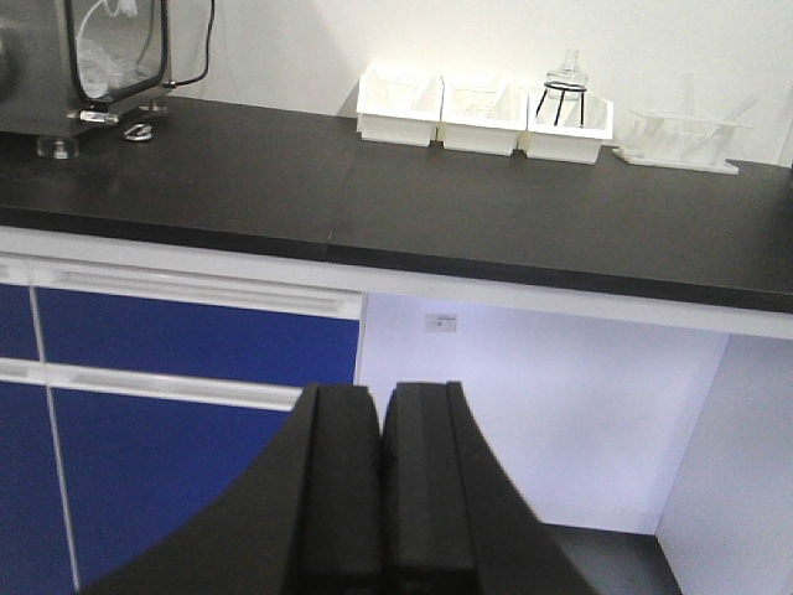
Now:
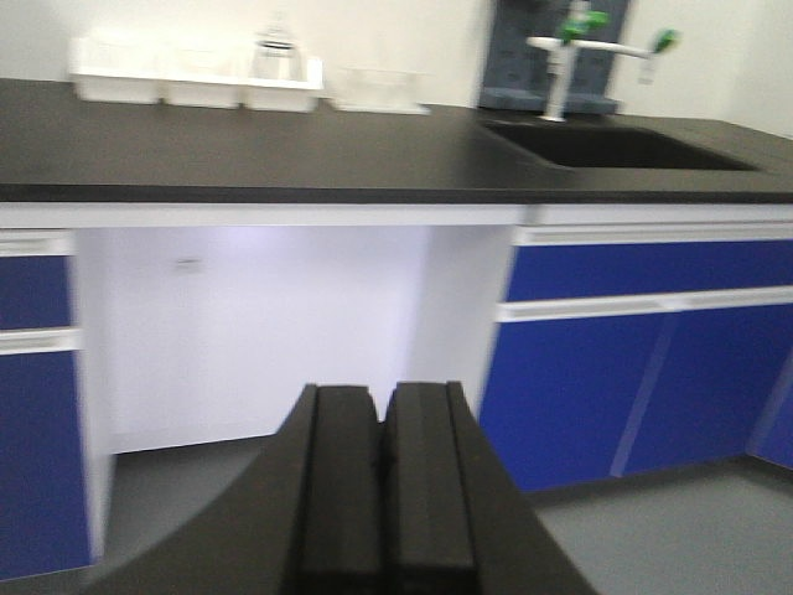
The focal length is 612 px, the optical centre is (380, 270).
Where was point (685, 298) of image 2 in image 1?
out of view
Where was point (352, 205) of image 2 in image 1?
[691, 303]
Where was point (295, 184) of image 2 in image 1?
[620, 269]
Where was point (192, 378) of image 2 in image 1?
hidden
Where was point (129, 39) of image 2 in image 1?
[407, 75]
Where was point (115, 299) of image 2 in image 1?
[362, 347]
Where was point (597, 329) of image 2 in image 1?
out of view
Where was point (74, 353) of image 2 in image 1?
hidden
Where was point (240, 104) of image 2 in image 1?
[518, 151]
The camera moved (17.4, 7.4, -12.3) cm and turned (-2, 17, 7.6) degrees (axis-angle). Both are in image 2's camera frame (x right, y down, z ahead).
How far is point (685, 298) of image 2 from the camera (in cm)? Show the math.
Match in image 1: out of view, so can't triangulate
Depth ≈ 120.0 cm
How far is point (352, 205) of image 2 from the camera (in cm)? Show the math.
Match in image 1: (691, 303)
Lens distortion: small
With the camera's turn undone = (691, 303) rotated by (2, -17, -7.6) degrees = (488, 253)
Parallax in x = 488 − 352 = 136 px
Pixels from centre = 488 − 380 = 108 px
Depth = (focal length × move right − pixels from centre × move ahead) ÷ parallax = (612 × 17.4 − 108 × (-12.3)) ÷ 136 = (10648.8 − (-1328.4)) ÷ 136 = 11977.2 ÷ 136 = 88.1 cm
